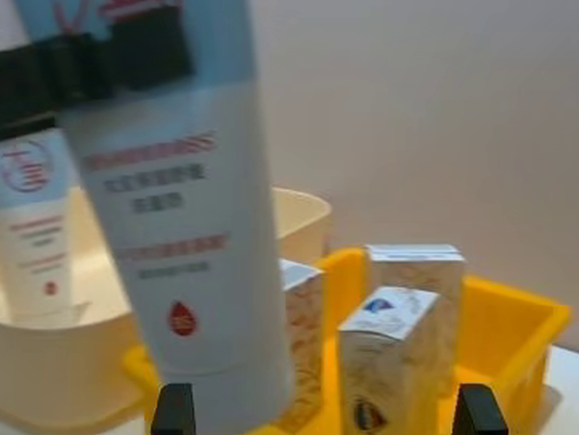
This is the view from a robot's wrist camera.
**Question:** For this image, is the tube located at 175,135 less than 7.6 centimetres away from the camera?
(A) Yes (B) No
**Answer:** B

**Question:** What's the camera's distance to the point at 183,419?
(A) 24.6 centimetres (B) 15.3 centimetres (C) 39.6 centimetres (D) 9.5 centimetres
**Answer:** B

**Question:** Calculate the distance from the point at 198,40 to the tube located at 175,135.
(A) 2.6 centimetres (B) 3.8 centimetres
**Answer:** A

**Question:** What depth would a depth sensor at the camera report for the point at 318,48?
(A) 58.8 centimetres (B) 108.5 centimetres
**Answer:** A

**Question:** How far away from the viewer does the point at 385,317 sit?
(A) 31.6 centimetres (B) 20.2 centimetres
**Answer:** A

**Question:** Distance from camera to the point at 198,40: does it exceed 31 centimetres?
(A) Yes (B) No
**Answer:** B

